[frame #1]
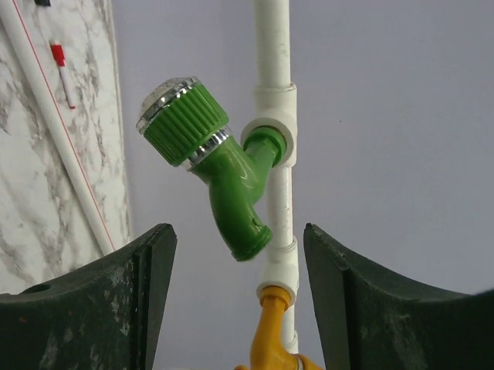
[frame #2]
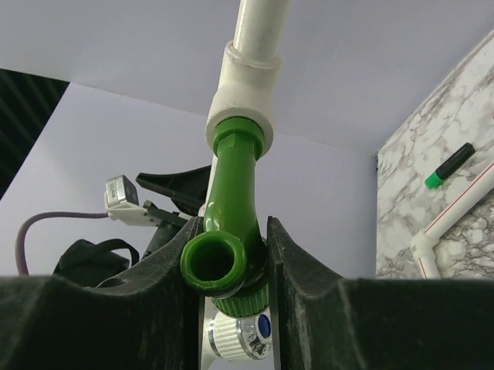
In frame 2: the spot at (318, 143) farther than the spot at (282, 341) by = 82.5 centimetres.
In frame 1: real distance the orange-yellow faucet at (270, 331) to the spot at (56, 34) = 57.0 centimetres.
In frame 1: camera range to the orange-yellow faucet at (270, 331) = 24.4 centimetres.
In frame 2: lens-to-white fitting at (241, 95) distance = 15.9 centimetres.
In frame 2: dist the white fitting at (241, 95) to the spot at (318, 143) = 79.1 centimetres.
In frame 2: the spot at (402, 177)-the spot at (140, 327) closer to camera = The spot at (140, 327).
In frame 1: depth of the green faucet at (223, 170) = 13.8 centimetres.
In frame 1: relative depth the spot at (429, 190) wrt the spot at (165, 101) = 48.6 centimetres.
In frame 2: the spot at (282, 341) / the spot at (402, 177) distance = 70.3 centimetres.
